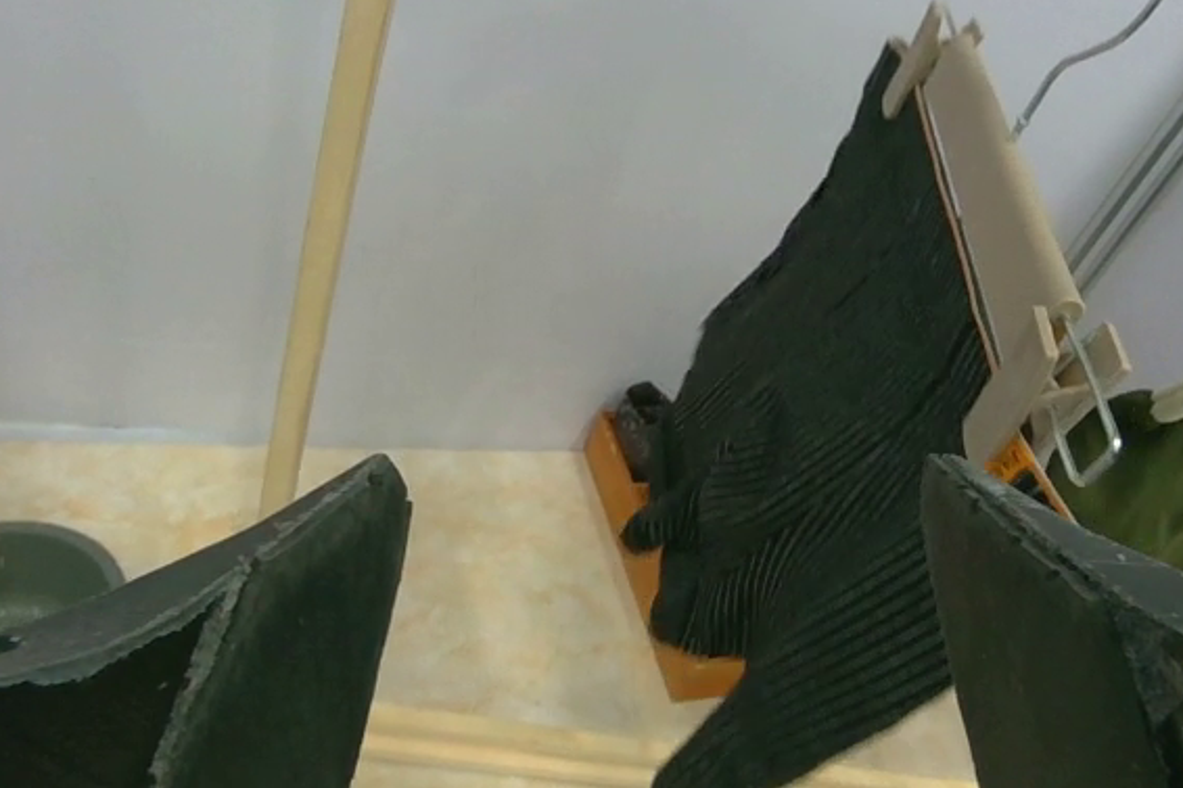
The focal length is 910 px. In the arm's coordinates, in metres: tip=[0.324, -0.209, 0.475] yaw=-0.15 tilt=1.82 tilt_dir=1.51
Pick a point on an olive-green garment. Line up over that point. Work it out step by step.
Olive-green garment: pixel (1175, 506)
Spot straight below the gripper: below the picture
Error right in the picture ≈ 0.270 m
Error up in the picture ≈ 0.175 m
Picture right, in the arm's axes = (cos(yaw), sin(yaw)) = (cos(-0.15), sin(-0.15)) = (0.989, -0.149)
Picture up, in the arm's axes = (-sin(yaw), cos(yaw)) = (0.149, 0.989)
Move = error right × picture right + error up × picture up = 0.270 × (0.989, -0.149) + 0.175 × (0.149, 0.989) = (0.293, 0.133) m
New position = tip + move = (0.324, -0.209) + (0.293, 0.133) = (0.617, -0.076) m
Distance to move = √(0.293² + 0.133²) = 0.322 m
Lined up to begin with (within 0.02 m)? 0.322 ≥ 0.02, so no
